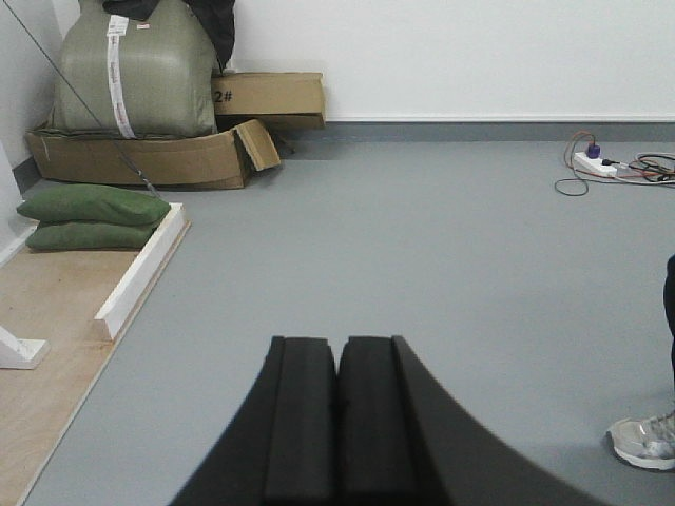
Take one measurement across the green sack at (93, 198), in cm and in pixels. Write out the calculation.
True size ≈ 12.7 cm
Endpoints: (93, 220), (94, 184)
Size in the image = √((94 − 93)² + (220 − 184)²) = 36 px
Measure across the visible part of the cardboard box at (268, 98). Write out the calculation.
True size ≈ 24.7 cm
Endpoints: (268, 73), (268, 128)
Size in the image = 128 − 73 = 55 px
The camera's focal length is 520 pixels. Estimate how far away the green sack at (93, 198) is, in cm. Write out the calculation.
Distance = focal length × true size / size in the image = 520 × 12.7 / 36 = 183.4 cm
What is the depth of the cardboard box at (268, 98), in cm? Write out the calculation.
Distance = focal length × true size / size in the image = 520 × 24.7 / 55 = 233.5 cm
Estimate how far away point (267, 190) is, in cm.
224.4
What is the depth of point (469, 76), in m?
2.487
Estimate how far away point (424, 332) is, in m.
1.455
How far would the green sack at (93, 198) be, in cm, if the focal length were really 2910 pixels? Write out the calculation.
Distance = focal length × true size / size in the image = 2910 × 12.7 / 36 = 1026.6 cm
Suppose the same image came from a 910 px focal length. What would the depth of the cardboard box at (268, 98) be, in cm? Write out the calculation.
Distance = focal length × true size / size in the image = 910 × 24.7 / 55 = 408.7 cm
